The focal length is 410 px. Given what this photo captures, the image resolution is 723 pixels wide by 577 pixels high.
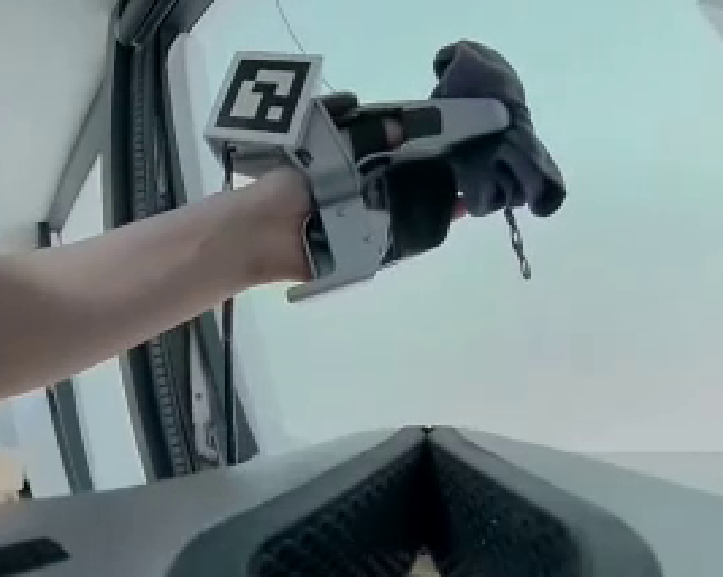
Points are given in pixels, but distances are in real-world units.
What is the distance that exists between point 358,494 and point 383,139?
0.670 ft

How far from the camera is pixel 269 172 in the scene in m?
0.252

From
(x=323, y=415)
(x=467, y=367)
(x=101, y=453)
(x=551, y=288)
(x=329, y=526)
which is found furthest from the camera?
(x=101, y=453)

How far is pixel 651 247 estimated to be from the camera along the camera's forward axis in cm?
25.3

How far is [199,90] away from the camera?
0.631m

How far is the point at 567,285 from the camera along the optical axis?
0.308 m

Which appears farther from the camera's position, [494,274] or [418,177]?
[494,274]

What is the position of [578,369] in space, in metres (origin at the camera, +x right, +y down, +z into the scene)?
(0.179, 0.073, 0.312)

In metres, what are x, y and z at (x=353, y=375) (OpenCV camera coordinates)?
(-0.011, 0.106, 0.504)

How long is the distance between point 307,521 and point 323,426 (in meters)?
0.504

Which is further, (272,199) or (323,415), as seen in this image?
(323,415)

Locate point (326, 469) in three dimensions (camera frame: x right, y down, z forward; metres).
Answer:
(-0.009, 0.041, 0.092)

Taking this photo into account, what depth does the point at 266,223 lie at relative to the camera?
0.252m

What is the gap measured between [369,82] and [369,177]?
0.229 metres

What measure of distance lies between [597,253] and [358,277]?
0.190m

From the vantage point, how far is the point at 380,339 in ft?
1.530

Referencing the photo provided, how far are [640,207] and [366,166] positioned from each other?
0.203 meters

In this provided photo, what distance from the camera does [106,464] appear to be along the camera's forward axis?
1.458 m

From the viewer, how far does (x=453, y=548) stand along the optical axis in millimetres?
95

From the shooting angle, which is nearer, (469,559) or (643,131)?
(469,559)

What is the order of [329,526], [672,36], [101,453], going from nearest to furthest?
[329,526] → [672,36] → [101,453]

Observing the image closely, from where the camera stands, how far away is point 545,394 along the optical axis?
33.7 cm

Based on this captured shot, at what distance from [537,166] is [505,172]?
2.1 centimetres
